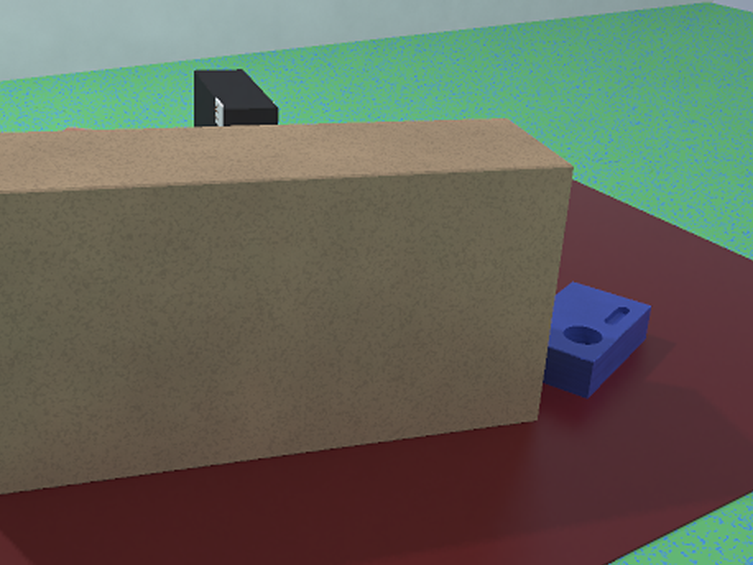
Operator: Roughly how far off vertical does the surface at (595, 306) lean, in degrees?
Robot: 90
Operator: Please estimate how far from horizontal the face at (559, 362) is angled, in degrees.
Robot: 89
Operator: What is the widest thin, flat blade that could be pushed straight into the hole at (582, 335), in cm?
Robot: 2
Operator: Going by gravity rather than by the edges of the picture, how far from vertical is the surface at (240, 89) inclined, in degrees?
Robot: 90
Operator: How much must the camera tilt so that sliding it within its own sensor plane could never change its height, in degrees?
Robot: 65
